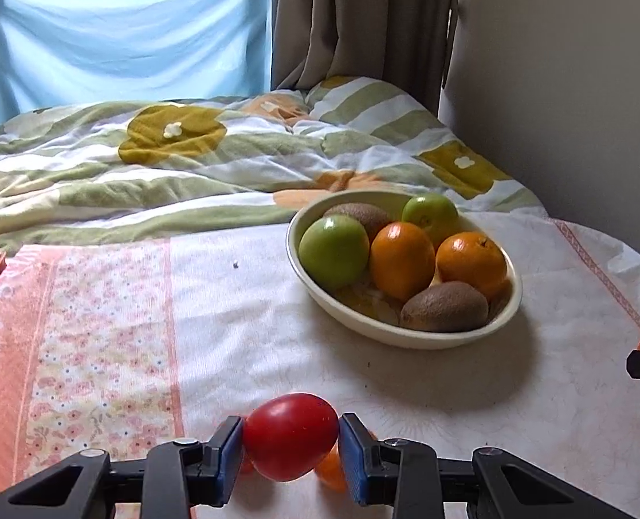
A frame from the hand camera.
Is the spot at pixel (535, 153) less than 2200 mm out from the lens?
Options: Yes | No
Yes

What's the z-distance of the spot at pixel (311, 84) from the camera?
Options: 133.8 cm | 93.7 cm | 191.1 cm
133.8 cm

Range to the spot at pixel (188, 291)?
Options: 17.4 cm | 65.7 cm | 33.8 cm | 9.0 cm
33.8 cm

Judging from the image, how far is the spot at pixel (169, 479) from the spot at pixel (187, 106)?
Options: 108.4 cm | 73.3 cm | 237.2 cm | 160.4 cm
108.4 cm

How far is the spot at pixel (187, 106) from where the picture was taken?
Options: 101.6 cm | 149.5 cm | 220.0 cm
101.6 cm

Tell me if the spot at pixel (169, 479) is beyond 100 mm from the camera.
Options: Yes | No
No

